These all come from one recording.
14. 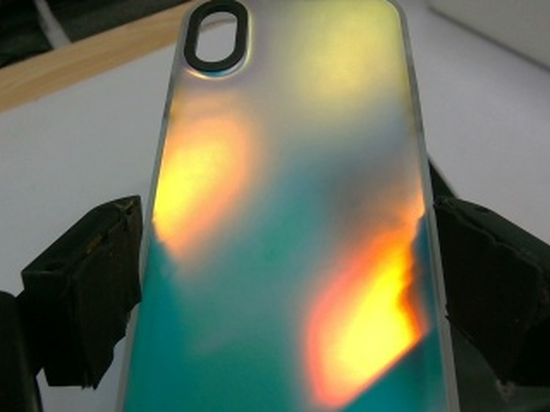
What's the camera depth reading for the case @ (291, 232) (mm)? ~87 mm.
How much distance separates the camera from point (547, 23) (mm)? ~309 mm.
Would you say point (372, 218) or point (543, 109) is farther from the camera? Point (543, 109).
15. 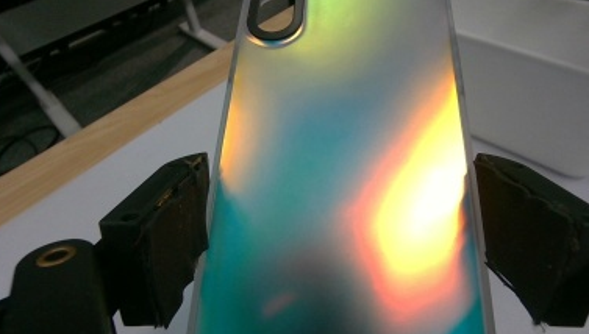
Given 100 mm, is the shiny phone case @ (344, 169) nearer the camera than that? Yes.
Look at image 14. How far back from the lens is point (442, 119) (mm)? ~290 mm.
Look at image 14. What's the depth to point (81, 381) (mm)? ~68 mm.
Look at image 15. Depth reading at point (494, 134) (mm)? ~279 mm.
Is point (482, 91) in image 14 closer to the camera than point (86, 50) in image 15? Yes.
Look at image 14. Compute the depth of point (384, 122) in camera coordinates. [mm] ~91 mm.
